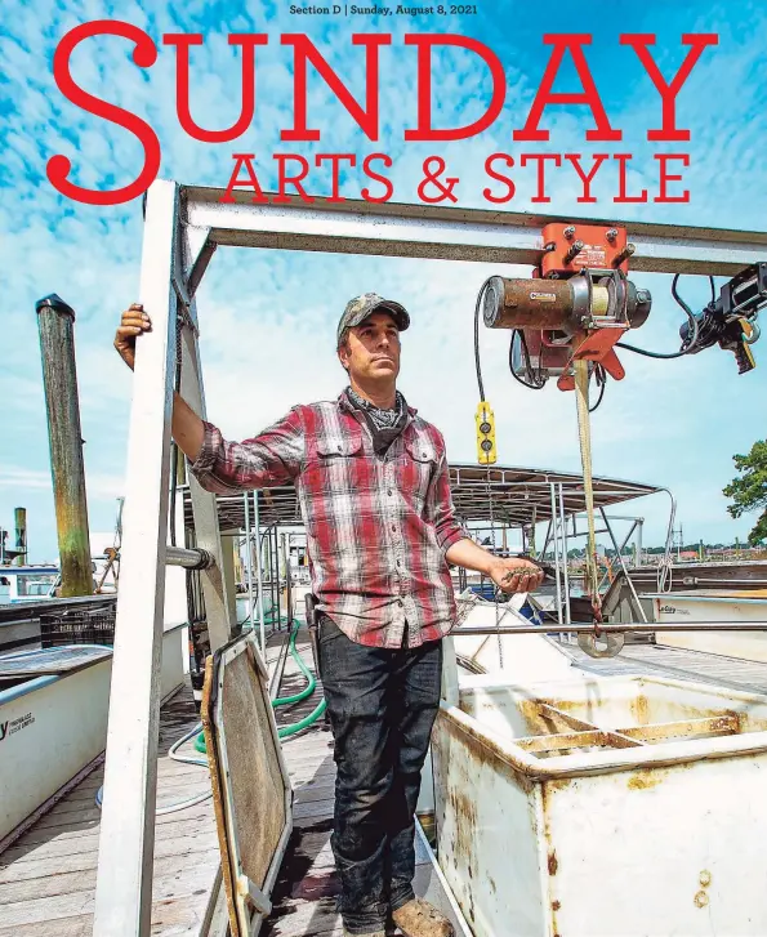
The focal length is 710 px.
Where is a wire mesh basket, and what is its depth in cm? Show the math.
Pixel: (77, 627)
Edges: (40, 630), (114, 624)
Apparent size = √((114 − 40)² + (630 − 624)²) = 74 px
Physical size ≈ 50.3 cm
Distance from the camera = focal length × physical size ÷ apparent size = 710 × 50.3 ÷ 74 = 482.6 cm
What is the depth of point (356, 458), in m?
2.08
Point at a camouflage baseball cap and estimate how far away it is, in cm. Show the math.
Pixel: (368, 309)
Edges: (340, 317), (405, 308)
Apparent size = √((405 − 340)² + (317 − 308)²) = 66 px
Physical size ≈ 19.1 cm
Distance from the camera = focal length × physical size ÷ apparent size = 710 × 19.1 ÷ 66 = 205.5 cm
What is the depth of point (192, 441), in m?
1.91
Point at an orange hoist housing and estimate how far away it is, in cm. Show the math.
Pixel: (570, 304)
Edges: (517, 375), (625, 231)
Apparent size = √((625 − 517)² + (375 − 231)²) = 180 px
Physical size ≈ 54.3 cm
Distance from the camera = focal length × physical size ÷ apparent size = 710 × 54.3 ÷ 180 = 214.2 cm
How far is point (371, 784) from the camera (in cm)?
197.0
